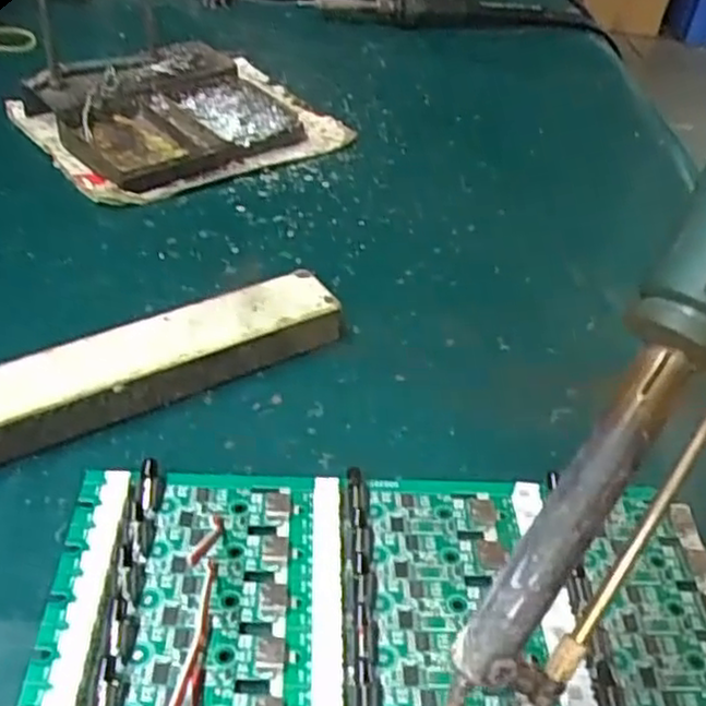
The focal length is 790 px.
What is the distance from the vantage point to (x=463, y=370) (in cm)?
30.9

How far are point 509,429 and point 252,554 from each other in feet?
0.347

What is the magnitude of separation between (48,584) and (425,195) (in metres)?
0.261

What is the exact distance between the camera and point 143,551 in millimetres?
227

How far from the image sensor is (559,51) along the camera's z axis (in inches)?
22.04

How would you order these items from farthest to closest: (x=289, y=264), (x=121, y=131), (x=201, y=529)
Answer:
(x=121, y=131), (x=289, y=264), (x=201, y=529)

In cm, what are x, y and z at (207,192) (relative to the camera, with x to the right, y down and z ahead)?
(-7.1, -7.8, 38.6)

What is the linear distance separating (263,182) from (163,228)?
6.3 cm

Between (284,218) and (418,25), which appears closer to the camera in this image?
(284,218)

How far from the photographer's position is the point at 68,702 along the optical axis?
7.54 inches

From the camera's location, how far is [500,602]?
0.171 m

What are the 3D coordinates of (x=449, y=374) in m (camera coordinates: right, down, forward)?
(0.037, 0.008, 0.306)

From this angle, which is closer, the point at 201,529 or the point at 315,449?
the point at 201,529

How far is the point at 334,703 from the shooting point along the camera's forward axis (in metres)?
0.194

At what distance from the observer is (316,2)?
1.843 ft

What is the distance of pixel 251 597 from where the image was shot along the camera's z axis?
219 mm

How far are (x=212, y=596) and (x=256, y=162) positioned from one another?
250 millimetres

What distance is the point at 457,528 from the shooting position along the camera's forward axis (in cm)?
24.4

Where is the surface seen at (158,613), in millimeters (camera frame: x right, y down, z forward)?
(-52, 70, 213)

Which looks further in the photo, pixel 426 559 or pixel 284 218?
pixel 284 218

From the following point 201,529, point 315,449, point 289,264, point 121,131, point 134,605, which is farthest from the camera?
point 121,131

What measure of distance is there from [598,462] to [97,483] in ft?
0.495

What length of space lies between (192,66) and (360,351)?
22.6cm
